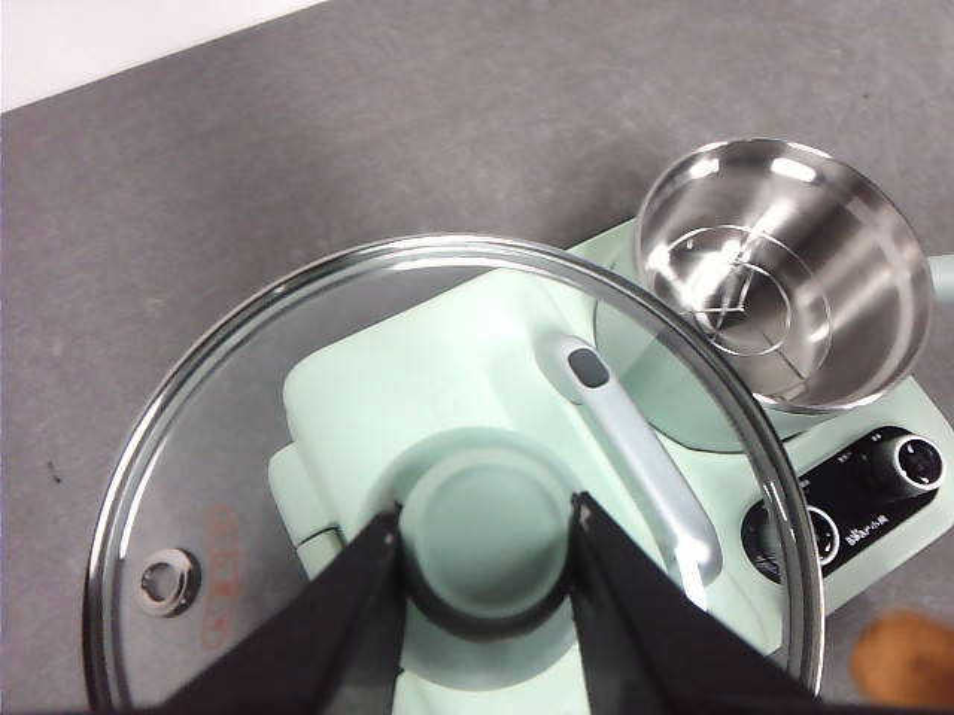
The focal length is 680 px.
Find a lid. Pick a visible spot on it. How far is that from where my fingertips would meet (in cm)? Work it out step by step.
Where the fingertips would meet: pixel (493, 520), depth ≈ 12.3 cm
Lid: pixel (422, 373), depth ≈ 36.6 cm
Ahead = object depth - fingertip depth = 36.6 - 12.3 = 24.3 cm
Right of the fingertips ≈ -3.7 cm
Down from the fingertips ≈ -2.2 cm
Total distance = √(ahead² + right² + down²) = √(24.3² + (-3.7)² + (-2.2)²) = 24.7 cm
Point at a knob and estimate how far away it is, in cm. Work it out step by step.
Position in the image: (910, 465)
Edges: (907, 435), (907, 496)
Size in pixels = 496 - 435 = 61 px
Real size ≈ 3.5 cm
Distance = focal length × real size / size in pixels = 680 × 3.5 / 61 = 39.0 cm
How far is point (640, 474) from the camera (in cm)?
32.1
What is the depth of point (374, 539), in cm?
10.3
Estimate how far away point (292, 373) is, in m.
0.363
